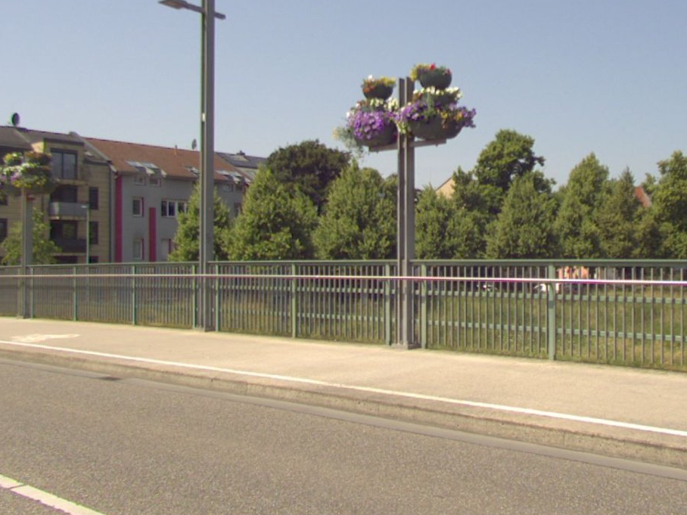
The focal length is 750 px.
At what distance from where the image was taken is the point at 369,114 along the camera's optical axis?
444 inches

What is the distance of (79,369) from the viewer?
11.3 meters

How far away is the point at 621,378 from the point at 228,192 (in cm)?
4039

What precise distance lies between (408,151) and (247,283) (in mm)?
4251

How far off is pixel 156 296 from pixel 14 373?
184 inches

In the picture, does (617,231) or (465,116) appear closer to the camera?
(465,116)

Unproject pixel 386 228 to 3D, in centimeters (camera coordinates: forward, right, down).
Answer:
(4899, 289, -181)

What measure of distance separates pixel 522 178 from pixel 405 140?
2433 inches

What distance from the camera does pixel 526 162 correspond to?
69480 mm

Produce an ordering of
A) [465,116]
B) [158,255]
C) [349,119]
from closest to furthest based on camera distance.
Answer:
[465,116] < [349,119] < [158,255]

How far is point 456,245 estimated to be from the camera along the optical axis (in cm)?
5269

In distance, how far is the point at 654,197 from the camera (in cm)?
7182

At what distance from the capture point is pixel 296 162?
204 feet

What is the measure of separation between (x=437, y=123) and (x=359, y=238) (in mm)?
38151

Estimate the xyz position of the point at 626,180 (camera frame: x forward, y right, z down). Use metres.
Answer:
(65.64, 25.56, -6.77)

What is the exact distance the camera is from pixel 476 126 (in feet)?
34.9

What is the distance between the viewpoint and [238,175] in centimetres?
7390

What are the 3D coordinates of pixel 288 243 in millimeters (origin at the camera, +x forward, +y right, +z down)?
(44467, -3092, -837)

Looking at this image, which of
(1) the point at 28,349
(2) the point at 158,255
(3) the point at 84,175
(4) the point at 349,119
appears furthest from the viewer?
(2) the point at 158,255

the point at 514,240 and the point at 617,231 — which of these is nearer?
the point at 514,240

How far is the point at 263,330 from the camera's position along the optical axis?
13475 mm

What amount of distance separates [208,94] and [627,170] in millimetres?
58500

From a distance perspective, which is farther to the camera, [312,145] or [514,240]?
[312,145]
